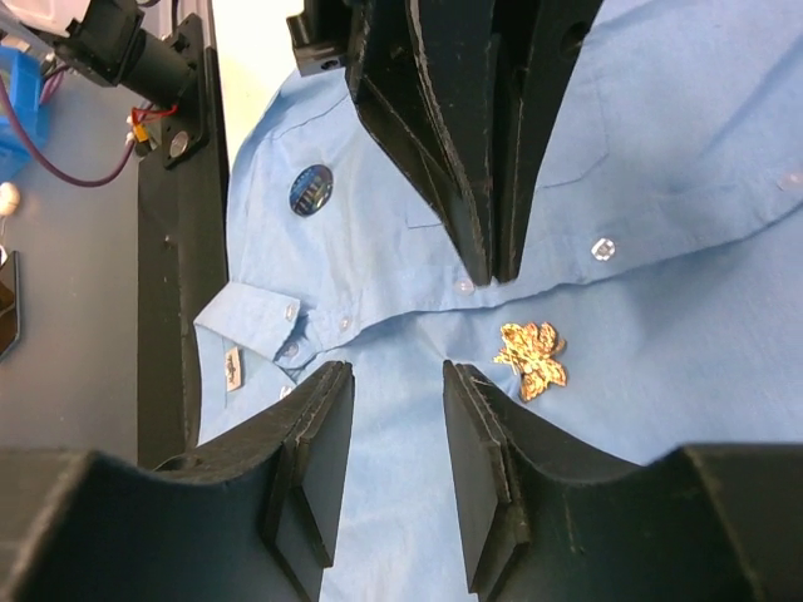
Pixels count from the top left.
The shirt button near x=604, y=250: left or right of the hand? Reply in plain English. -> Confirmed: right.
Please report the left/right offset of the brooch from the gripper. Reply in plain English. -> Close to 7.4 centimetres right.
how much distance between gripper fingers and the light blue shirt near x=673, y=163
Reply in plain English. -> It measures 19.4 centimetres.
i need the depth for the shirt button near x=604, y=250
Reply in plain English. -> Estimated at 25.7 centimetres.
